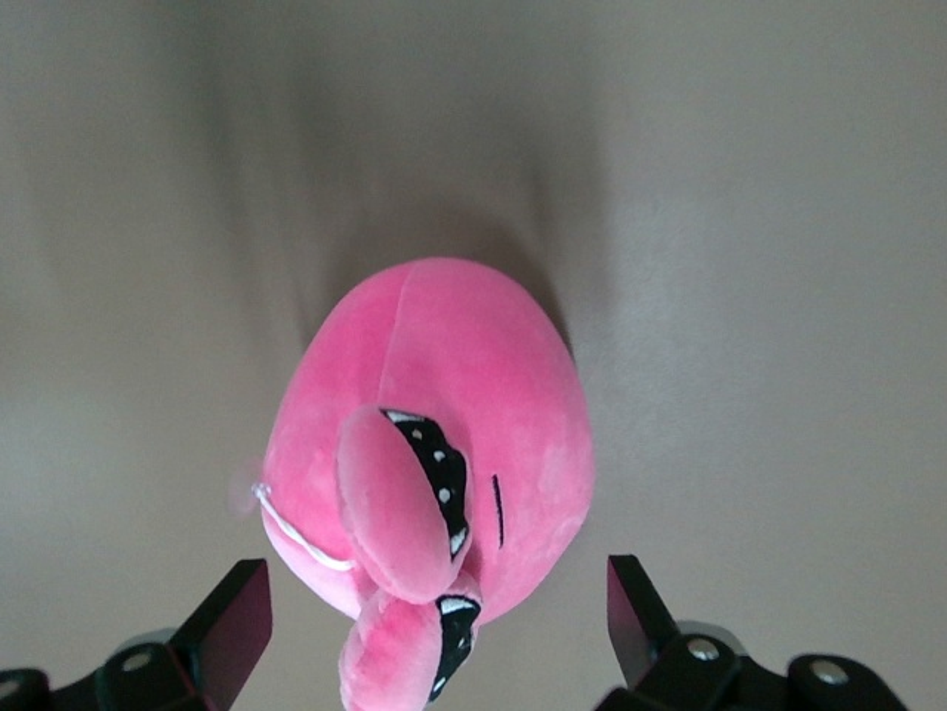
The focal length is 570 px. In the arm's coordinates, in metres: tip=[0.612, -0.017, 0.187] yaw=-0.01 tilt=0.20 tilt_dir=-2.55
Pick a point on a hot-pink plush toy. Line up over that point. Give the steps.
Hot-pink plush toy: pixel (425, 488)
Going straight down, the gripper lands at: (448, 542)
Gap right in the picture ~ -0.007 m
Gap up in the picture ~ 0.017 m
Picture right, in the arm's axes = (cos(yaw), sin(yaw)) = (cos(-0.01), sin(-0.01)) = (1.000, -0.010)
Picture up, in the arm's axes = (-sin(yaw), cos(yaw)) = (0.010, 1.000)
Move = gap right * picture right + gap up * picture up = -0.007 * (1.000, -0.010) + 0.017 * (0.010, 1.000) = (-0.007, 0.017) m
Target = tip + move = (0.612, -0.017) + (-0.007, 0.017) = (0.605, 0.000) m
Length of the move = sqrt((-0.007)**2 + 0.017**2) = 0.018 m
Already lined up (within 0.02 m)? 0.018 < 0.02, so yes
